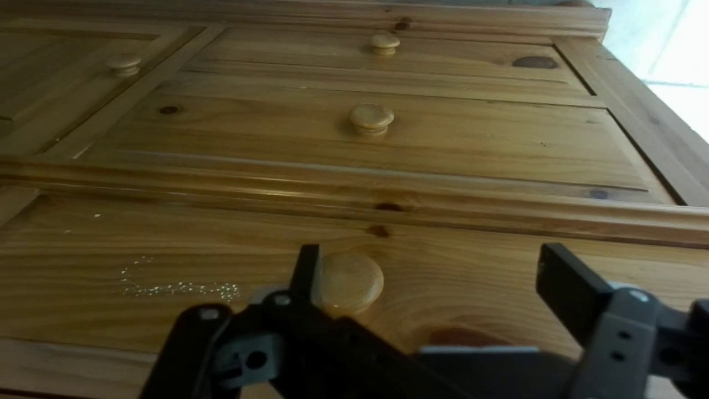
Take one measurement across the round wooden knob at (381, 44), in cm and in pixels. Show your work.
True span ≈ 4.0 cm
Edges: (371, 44), (399, 44)
Apparent span = 399 − 371 = 28 px
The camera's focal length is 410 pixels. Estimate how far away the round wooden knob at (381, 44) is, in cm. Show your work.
Depth = focal length × true span ÷ apparent span = 410 × 4.0 ÷ 28 = 58.6 cm
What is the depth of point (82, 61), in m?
0.548
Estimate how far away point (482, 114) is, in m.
0.444
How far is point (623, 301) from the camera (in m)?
0.112
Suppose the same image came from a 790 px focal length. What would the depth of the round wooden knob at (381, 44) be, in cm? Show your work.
Depth = focal length × true span ÷ apparent span = 790 × 4.0 ÷ 28 = 112.9 cm
